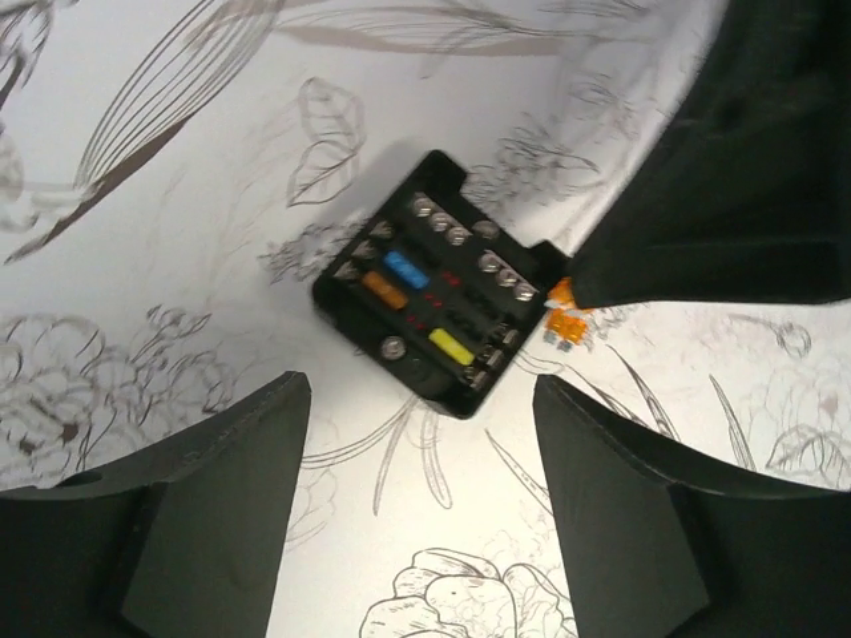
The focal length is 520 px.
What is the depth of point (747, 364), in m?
0.285
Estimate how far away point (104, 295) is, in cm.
22.2
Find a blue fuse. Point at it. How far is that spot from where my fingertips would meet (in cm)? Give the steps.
Where the fingertips would meet: at (404, 383), depth ≈ 15.0 cm
Blue fuse: at (406, 271), depth ≈ 21.7 cm
Ahead = object depth - fingertip depth = 21.7 - 15.0 = 6.7 cm
Right of the fingertips ≈ -0.2 cm
Down from the fingertips ≈ -3.8 cm
Total distance = √(ahead² + right² + down²) = √(6.7² + (-0.2)² + (-3.8)²) = 7.7 cm
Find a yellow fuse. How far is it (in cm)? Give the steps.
Location: (442, 338)
Opposite edges: (432, 331), (471, 363)
Size in the image = √((471 - 432)² + (363 - 331)²) = 50 px
Real size ≈ 2.1 cm
Distance = focal length · real size / size in the image = 520 · 2.1 / 50 = 21.8 cm
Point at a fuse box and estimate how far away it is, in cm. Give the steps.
Location: (432, 289)
Opposite edges: (367, 221), (517, 349)
Size in the image = √((517 - 367)² + (349 - 221)²) = 197 px
Real size ≈ 8.6 cm
Distance = focal length · real size / size in the image = 520 · 8.6 / 197 = 22.7 cm
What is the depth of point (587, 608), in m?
0.103
